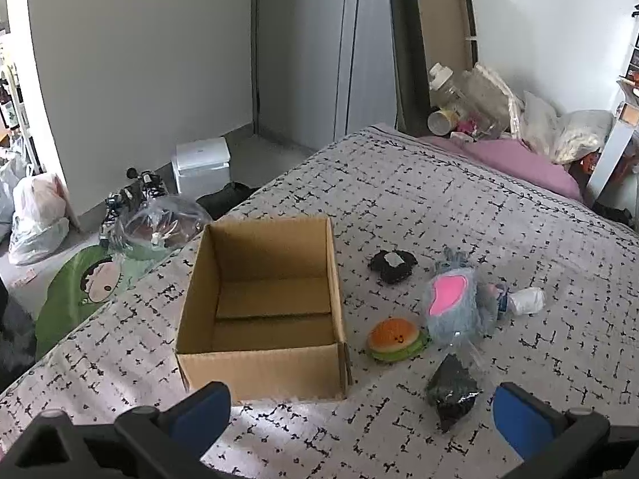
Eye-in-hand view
Relative to the open cardboard box at x=263, y=312, the dark scrunchie is on the right in the image.
The horizontal direction the open cardboard box at x=263, y=312 must move in the image to reach the grey-and-pink plush at x=454, y=304 is right.
To place the open cardboard box at x=263, y=312 at the burger plush at x=395, y=340, the robot would have to move it horizontally to the right in the image.
